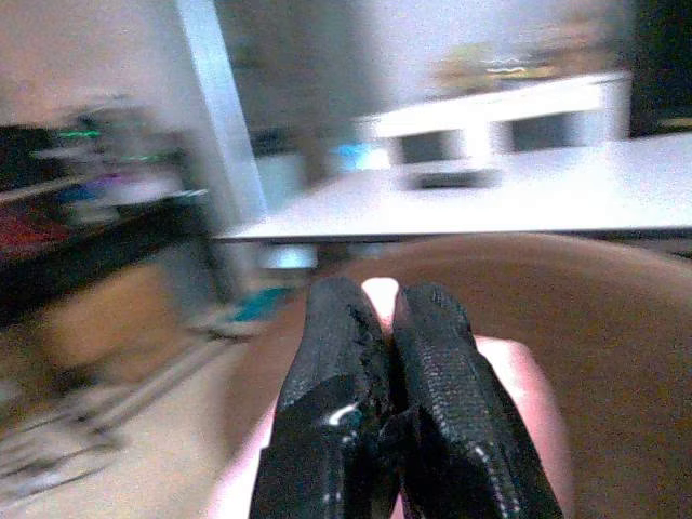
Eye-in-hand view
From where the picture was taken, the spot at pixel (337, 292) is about 8.3 centimetres away.
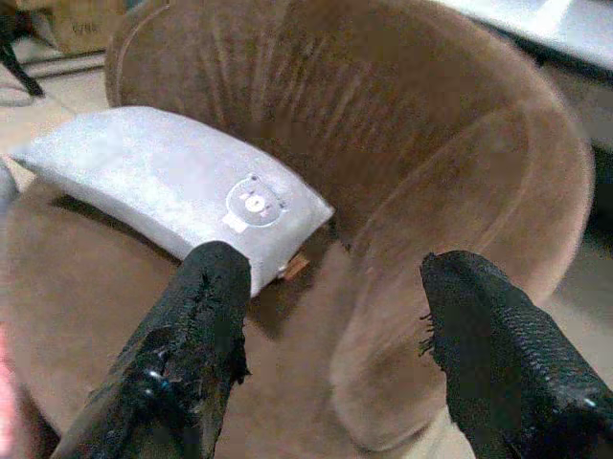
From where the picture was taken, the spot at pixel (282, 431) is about 47.5 centimetres away.
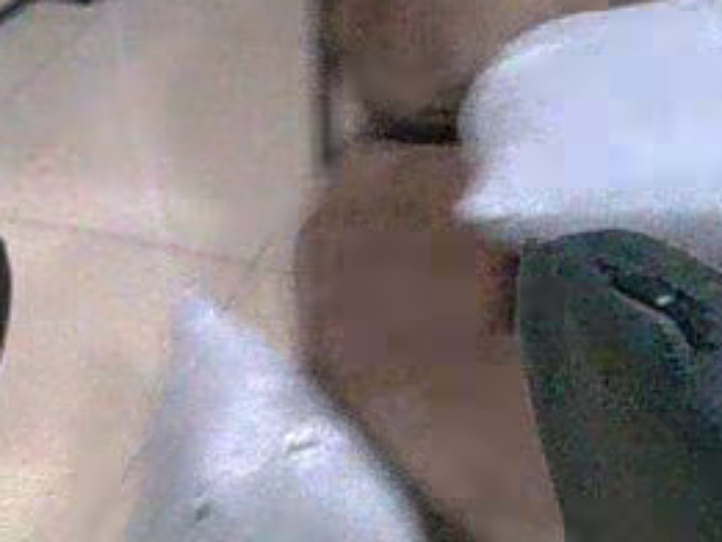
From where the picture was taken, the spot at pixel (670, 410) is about 8.0 centimetres away.
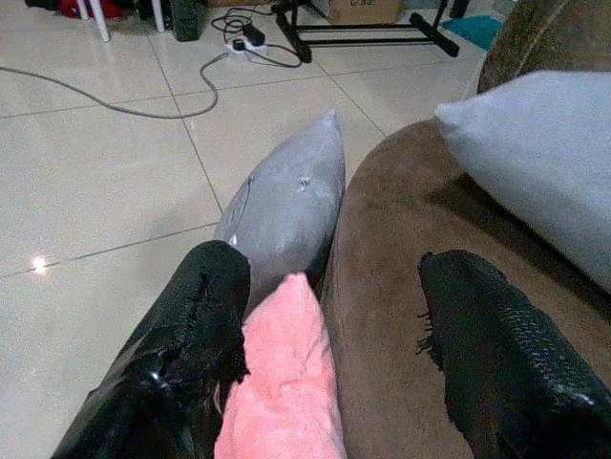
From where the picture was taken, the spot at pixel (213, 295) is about 7.4 centimetres away.
